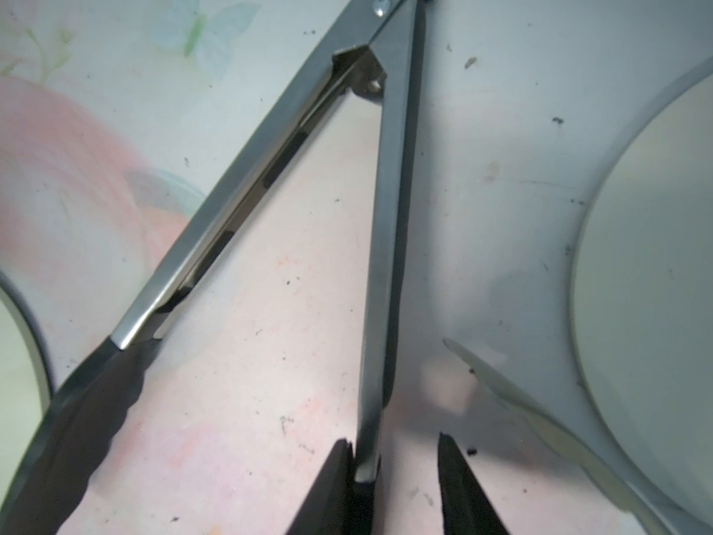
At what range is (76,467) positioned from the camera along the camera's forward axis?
123 mm

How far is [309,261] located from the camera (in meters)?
0.117

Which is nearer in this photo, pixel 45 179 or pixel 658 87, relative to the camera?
pixel 658 87

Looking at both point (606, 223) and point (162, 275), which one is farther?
point (162, 275)

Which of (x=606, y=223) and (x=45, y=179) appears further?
(x=45, y=179)

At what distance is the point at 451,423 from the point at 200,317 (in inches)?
4.15

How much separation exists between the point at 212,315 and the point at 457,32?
0.443ft

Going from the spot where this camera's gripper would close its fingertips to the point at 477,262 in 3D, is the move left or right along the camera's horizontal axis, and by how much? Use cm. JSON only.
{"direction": "right", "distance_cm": 3.1}

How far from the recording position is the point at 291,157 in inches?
4.65

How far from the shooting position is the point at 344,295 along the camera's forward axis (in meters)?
0.113

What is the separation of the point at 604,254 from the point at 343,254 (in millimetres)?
88

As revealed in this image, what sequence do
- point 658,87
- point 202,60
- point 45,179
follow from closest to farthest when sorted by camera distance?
point 658,87
point 202,60
point 45,179

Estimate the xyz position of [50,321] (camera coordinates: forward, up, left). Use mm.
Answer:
(150, -23, 137)

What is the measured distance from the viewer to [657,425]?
0.083 meters

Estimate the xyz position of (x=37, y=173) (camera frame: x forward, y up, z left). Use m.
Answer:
(0.153, 0.039, 0.143)

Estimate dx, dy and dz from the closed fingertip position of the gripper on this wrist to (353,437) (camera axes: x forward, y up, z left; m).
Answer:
(0.019, -0.006, 0.012)

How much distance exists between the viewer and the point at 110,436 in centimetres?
13.5

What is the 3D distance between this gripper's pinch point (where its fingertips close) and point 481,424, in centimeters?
3.3

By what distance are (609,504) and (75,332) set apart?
21.9cm

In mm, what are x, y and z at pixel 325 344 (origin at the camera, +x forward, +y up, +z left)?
(115, -27, 11)

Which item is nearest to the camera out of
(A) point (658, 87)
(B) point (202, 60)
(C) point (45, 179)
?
(A) point (658, 87)

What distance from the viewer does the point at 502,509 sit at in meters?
0.096

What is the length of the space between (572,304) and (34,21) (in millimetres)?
250

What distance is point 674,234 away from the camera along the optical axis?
8.4 centimetres

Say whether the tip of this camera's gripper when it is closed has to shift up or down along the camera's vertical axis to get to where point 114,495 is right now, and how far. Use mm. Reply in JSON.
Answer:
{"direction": "down", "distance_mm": 39}

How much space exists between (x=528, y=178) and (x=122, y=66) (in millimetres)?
171

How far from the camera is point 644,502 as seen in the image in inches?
3.33
